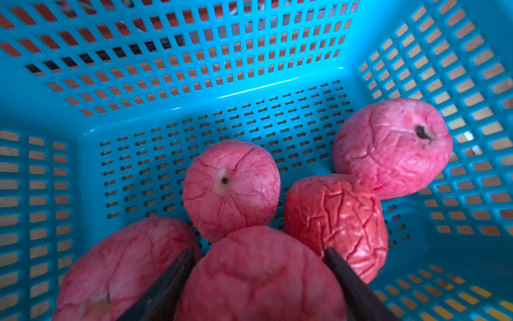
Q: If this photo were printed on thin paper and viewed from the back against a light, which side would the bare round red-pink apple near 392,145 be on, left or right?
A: left
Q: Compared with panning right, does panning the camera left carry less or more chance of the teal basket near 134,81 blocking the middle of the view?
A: more
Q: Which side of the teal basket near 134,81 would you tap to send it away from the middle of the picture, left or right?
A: right
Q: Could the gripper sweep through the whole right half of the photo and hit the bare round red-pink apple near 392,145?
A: yes
